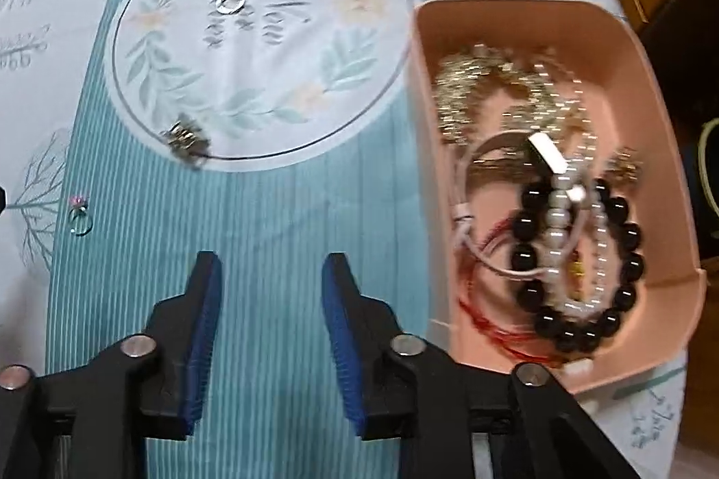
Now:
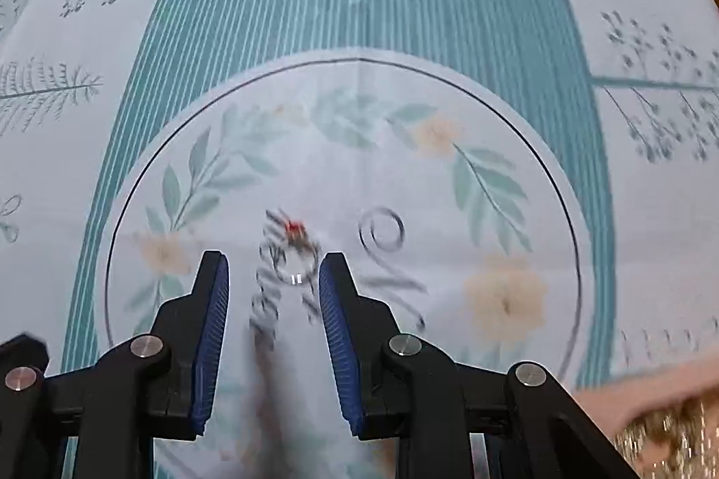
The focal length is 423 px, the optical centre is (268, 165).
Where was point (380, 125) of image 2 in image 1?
out of view
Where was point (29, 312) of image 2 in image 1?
[53, 88]
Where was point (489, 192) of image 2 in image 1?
out of view
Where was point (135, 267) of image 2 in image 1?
[133, 33]
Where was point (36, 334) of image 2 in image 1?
[59, 98]
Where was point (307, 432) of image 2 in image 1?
[244, 91]
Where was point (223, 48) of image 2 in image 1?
out of view
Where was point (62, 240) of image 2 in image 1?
[81, 36]
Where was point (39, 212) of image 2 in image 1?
[63, 29]
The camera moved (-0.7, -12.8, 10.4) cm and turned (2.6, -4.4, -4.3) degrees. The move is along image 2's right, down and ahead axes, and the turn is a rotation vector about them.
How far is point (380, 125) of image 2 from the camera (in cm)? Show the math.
Match in image 1: out of view, so can't triangulate
Estimated depth ≈ 16.9 cm
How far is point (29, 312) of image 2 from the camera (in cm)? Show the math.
Match in image 1: (53, 88)
Lens distortion: too large to triangulate
Estimated depth ≈ 17.9 cm
